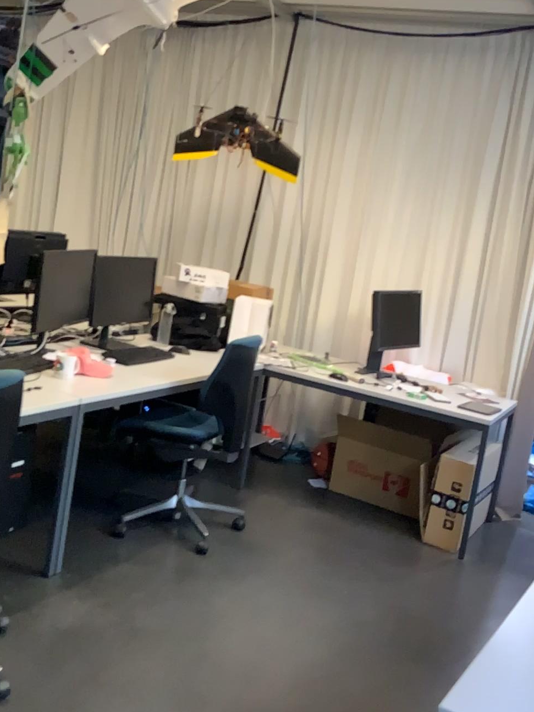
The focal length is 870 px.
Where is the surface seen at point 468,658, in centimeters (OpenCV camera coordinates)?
(76, 114, 333)

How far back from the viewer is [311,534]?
446 centimetres

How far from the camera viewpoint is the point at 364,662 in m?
3.20

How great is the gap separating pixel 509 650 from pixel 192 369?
2.60 m

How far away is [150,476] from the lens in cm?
486

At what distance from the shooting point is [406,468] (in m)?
4.93

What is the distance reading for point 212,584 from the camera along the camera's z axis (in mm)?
3666

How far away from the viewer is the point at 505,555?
4.59 meters

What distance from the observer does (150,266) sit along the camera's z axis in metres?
4.57

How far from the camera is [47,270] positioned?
3934mm

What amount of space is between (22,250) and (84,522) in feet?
4.27

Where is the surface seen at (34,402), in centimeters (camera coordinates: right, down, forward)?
(-89, 18, 337)

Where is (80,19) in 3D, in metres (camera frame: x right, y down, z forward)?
(-0.89, -1.62, 4.14)

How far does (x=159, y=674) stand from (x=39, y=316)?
5.69ft

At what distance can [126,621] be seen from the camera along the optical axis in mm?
3228
